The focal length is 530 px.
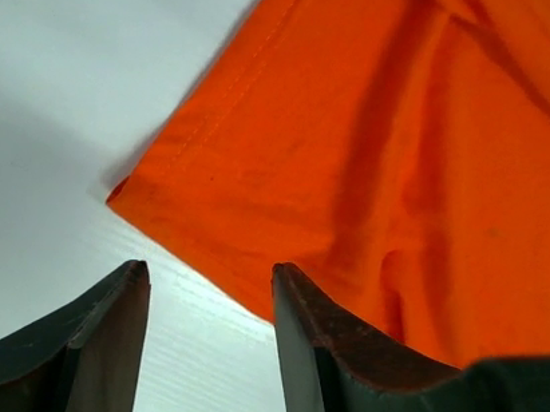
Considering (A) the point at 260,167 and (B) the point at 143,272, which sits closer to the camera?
(B) the point at 143,272

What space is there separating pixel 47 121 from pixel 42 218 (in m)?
0.04

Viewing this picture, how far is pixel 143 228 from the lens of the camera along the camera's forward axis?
226 millimetres

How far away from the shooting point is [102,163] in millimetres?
217

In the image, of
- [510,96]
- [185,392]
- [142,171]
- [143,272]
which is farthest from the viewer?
[185,392]

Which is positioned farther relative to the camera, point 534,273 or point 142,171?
point 534,273

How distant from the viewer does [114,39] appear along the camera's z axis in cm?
19.9

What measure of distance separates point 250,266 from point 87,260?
7.6cm

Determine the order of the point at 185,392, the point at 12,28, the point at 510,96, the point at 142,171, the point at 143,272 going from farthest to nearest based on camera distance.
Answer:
the point at 185,392, the point at 510,96, the point at 142,171, the point at 12,28, the point at 143,272

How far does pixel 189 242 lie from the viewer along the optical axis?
23.6cm

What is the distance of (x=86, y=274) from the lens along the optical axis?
0.23m

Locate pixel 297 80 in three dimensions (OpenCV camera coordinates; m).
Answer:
(0.009, -0.052, 0.219)

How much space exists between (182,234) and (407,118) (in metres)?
0.11

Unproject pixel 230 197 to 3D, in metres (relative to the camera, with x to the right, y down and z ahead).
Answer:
(-0.020, -0.004, 0.233)

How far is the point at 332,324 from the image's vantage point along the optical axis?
96 millimetres

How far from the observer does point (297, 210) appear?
0.796 feet

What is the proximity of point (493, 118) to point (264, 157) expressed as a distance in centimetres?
10.5

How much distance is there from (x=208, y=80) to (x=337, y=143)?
0.06m

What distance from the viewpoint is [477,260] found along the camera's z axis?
0.894 ft

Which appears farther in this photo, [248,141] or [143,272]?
[248,141]

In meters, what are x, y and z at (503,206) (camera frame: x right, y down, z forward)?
(0.111, 0.000, 0.265)

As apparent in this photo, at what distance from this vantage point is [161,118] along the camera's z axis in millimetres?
215

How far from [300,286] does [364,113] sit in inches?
5.09
